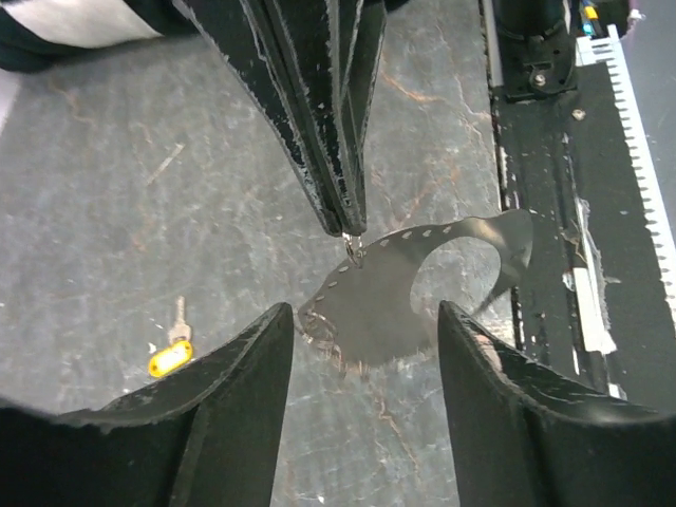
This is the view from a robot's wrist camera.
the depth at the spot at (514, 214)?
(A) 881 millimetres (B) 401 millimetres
B
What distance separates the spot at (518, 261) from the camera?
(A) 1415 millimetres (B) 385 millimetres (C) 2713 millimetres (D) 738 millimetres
B
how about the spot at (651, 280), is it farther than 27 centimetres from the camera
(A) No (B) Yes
B
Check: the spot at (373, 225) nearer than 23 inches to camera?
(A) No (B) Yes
B
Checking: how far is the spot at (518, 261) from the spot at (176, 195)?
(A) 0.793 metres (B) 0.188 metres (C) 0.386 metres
C
